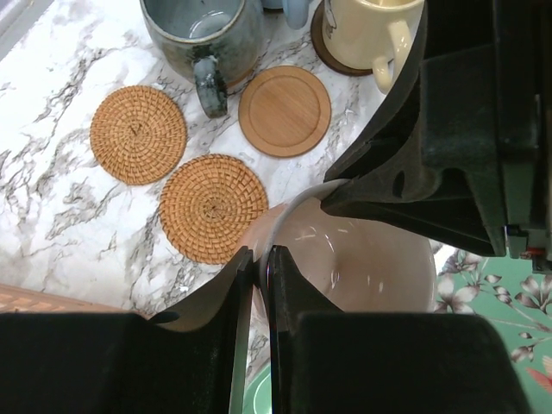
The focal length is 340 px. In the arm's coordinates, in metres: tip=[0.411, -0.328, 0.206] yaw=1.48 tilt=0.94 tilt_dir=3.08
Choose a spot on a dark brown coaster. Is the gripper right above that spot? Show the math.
Dark brown coaster: at (324, 55)
Where the gripper would land: (262, 253)
Offset right in the picture ≈ 0.045 m
Offset up in the picture ≈ 0.180 m
Picture right, in the arm's axes = (cos(yaw), sin(yaw)) = (cos(1.48), sin(1.48)) = (0.091, 0.996)
Picture up, in the arm's axes = (-sin(yaw), cos(yaw)) = (-0.996, 0.091)
Move = offset right * picture right + offset up * picture up = 0.045 * (0.091, 0.996) + 0.180 * (-0.996, 0.091) = (-0.175, 0.061) m
Target = tip + move = (0.411, -0.328) + (-0.175, 0.061) = (0.236, -0.267) m
Distance to move = sqrt((-0.175)^2 + 0.061^2) = 0.185 m
Lined up (within 0.02 m)? 0.185 >= 0.02, so no
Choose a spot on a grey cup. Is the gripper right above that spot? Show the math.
Grey cup: at (210, 40)
Where the gripper would land: (262, 253)
Offset right in the picture ≈ -0.047 m
Offset up in the picture ≈ 0.148 m
Picture right, in the arm's axes = (cos(yaw), sin(yaw)) = (cos(1.48), sin(1.48)) = (0.091, 0.996)
Picture up, in the arm's axes = (-sin(yaw), cos(yaw)) = (-0.996, 0.091)
Move = offset right * picture right + offset up * picture up = -0.047 * (0.091, 0.996) + 0.148 * (-0.996, 0.091) = (-0.152, -0.033) m
Target = tip + move = (0.411, -0.328) + (-0.152, -0.033) = (0.259, -0.361) m
Distance to move = sqrt((-0.152)^2 + (-0.033)^2) = 0.156 m
Lined up (within 0.02 m)? 0.156 >= 0.02, so no
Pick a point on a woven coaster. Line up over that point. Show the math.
Woven coaster: at (139, 127)
Where the gripper would land: (262, 253)
Offset right in the picture ≈ -0.140 m
Offset up in the picture ≈ 0.115 m
Picture right, in the arm's axes = (cos(yaw), sin(yaw)) = (cos(1.48), sin(1.48)) = (0.091, 0.996)
Picture up, in the arm's axes = (-sin(yaw), cos(yaw)) = (-0.996, 0.091)
Move = offset right * picture right + offset up * picture up = -0.140 * (0.091, 0.996) + 0.115 * (-0.996, 0.091) = (-0.127, -0.129) m
Target = tip + move = (0.411, -0.328) + (-0.127, -0.129) = (0.284, -0.457) m
Distance to move = sqrt((-0.127)^2 + (-0.129)^2) = 0.181 m
Lined up to begin with (within 0.02 m)? 0.181 >= 0.02, so no
